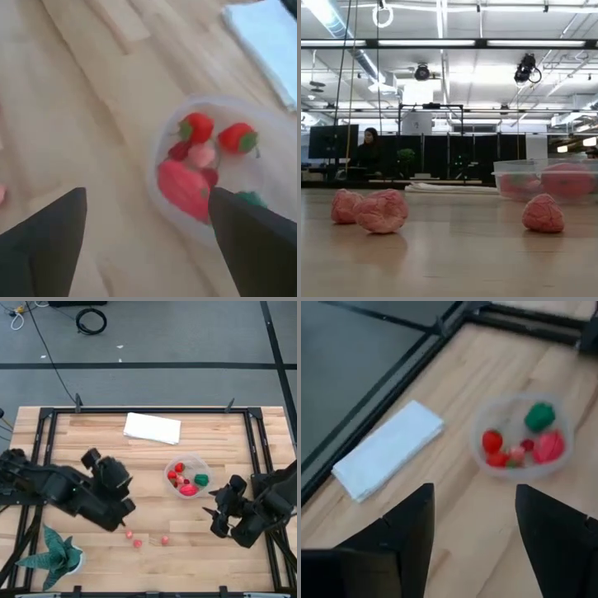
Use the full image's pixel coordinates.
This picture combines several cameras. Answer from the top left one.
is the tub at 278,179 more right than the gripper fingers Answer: yes
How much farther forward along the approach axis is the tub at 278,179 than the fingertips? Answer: The gripper's remaining advance to be level with the tub at 278,179 is 0.190 m.
